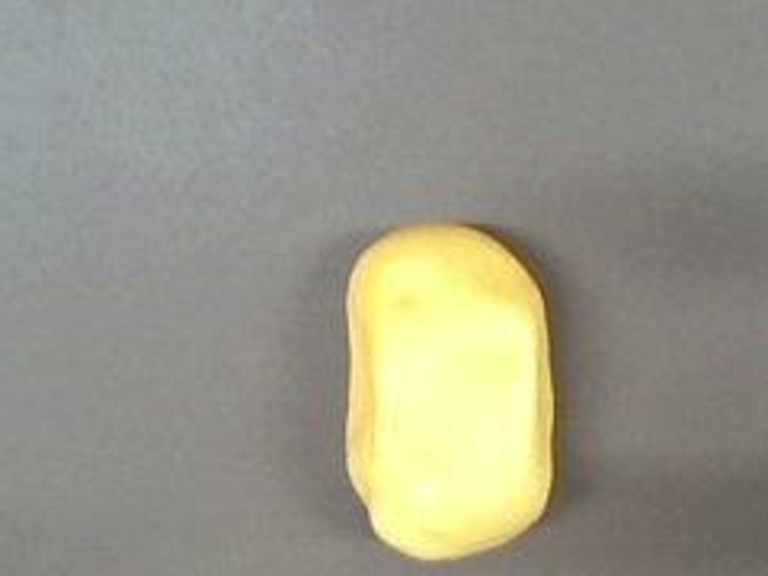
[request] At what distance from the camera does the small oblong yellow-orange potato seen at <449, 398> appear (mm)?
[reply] 307
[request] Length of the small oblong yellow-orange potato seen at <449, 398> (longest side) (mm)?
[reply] 85
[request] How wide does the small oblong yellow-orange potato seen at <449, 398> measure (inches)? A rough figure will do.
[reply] 2
